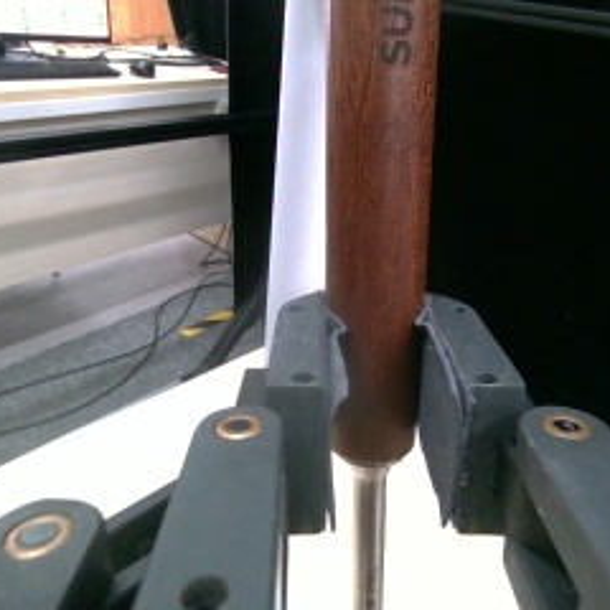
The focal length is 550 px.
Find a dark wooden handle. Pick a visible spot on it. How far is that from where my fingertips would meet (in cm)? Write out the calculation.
Where the fingertips would meet: at (367, 342), depth ≈ 11.4 cm
Dark wooden handle: at (385, 31), depth ≈ 8.2 cm
Forward = object depth - fingertip depth = 8.2 - 11.4 = -3.2 cm
Right of the fingertips ≈ 0.0 cm
Down from the fingertips ≈ -4.8 cm
Straight-line distance = sqrt(forward^2 + right^2 + down^2) = sqrt((-3.2)^2 + 0.0^2 + (-4.8)^2) = 5.8 cm
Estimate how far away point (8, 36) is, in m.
1.534
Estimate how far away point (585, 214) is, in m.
1.150
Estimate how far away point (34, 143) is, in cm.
98.8
